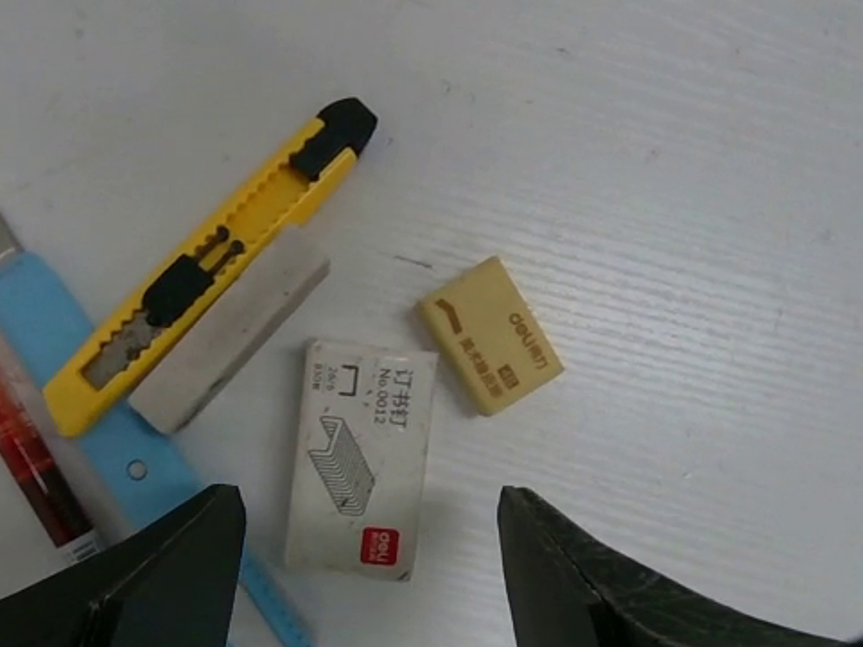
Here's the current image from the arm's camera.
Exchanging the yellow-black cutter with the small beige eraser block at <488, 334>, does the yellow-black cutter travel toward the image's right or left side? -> Right.
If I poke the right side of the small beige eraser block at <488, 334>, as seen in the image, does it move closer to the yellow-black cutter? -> Yes.
